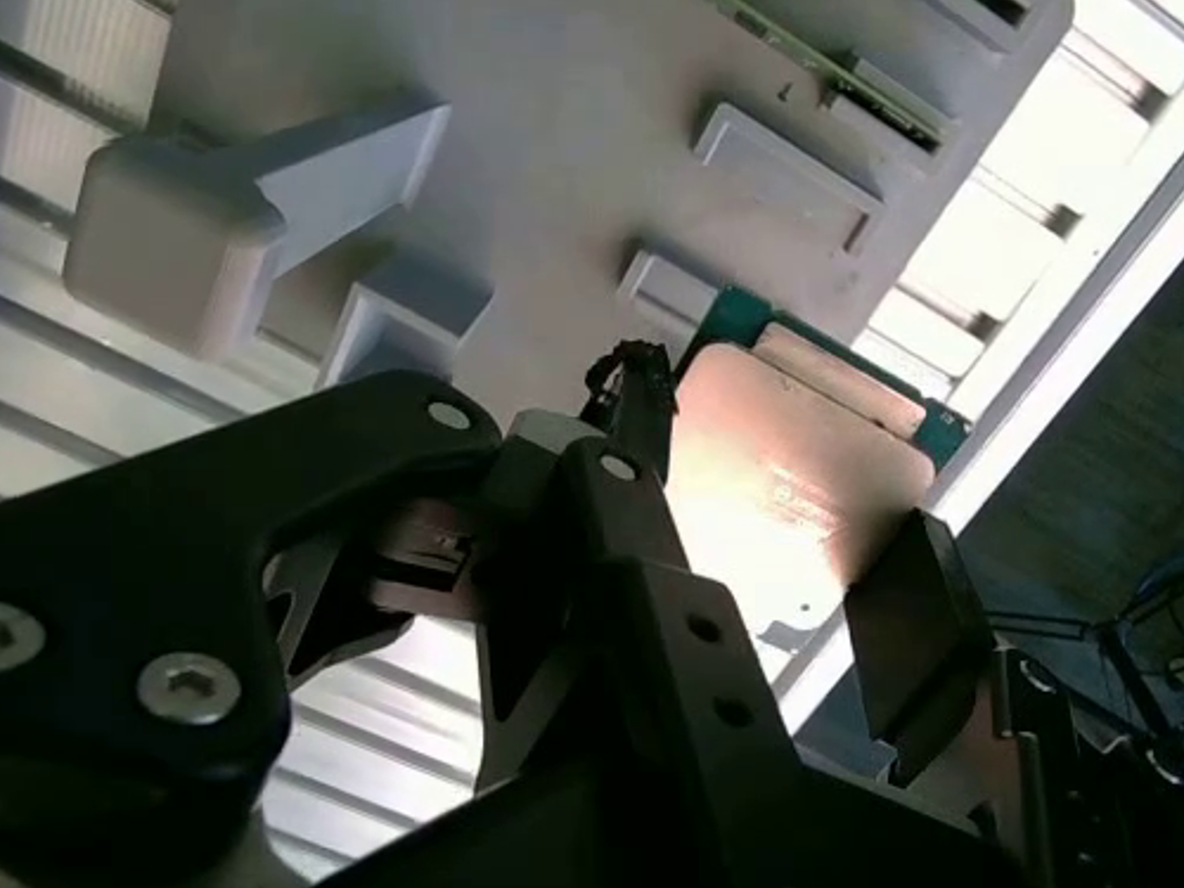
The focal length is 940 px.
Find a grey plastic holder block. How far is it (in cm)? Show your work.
Pixel: (773, 166)
Edge pixels: (703, 126), (867, 230)
Size in the image = √((867 − 703)² + (230 − 126)²) = 194 px
Real size ≈ 5.6 cm
Depth = focal length × real size ÷ size in the image = 940 × 5.6 ÷ 194 = 27.1 cm
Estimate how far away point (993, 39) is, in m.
0.241
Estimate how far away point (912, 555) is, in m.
0.150
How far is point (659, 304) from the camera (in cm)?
28.9
